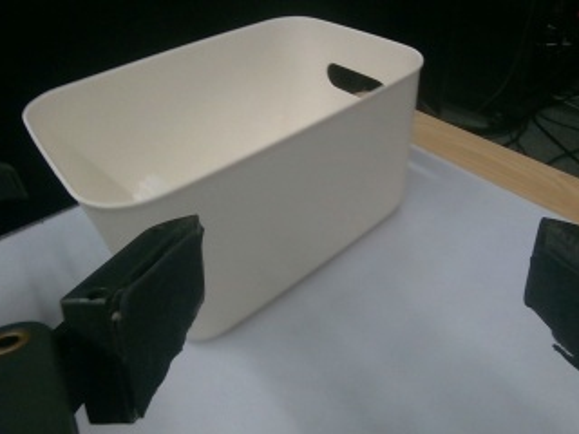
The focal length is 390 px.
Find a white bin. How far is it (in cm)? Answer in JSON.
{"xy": [214, 131], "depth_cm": 39.7}
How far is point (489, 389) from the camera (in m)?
0.259
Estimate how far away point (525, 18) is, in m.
1.240
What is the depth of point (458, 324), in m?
0.294
